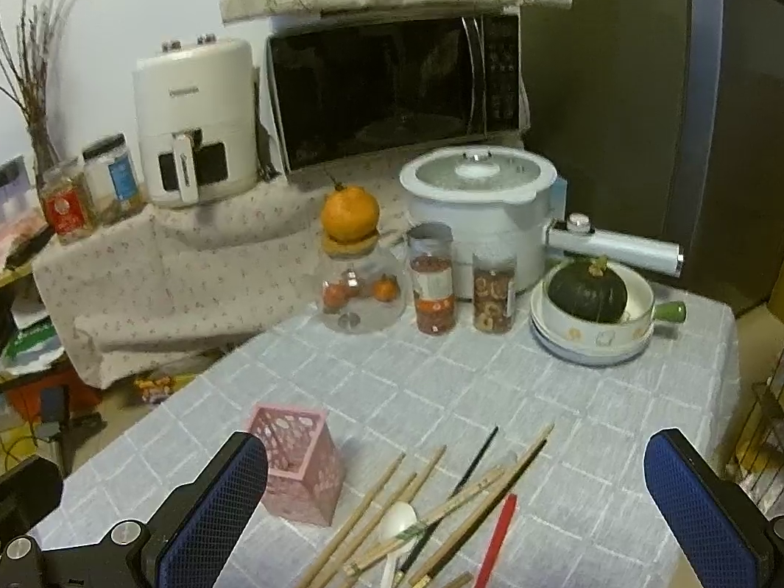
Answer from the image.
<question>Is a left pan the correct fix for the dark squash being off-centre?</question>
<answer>no</answer>
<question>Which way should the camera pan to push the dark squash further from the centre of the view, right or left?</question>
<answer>left</answer>
